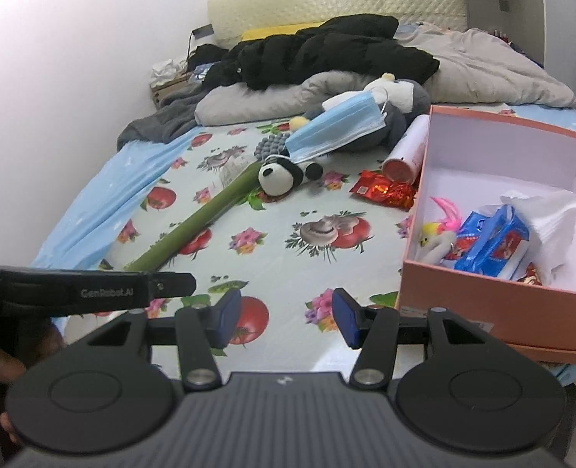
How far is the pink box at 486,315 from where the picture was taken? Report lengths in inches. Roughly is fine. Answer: 8 in
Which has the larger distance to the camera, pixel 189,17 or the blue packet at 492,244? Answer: pixel 189,17
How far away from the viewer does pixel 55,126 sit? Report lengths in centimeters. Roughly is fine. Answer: 102 cm
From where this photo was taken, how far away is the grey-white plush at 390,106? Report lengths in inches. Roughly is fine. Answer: 20 in
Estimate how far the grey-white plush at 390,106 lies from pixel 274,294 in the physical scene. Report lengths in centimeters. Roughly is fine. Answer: 42 cm
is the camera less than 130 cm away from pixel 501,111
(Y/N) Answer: Y
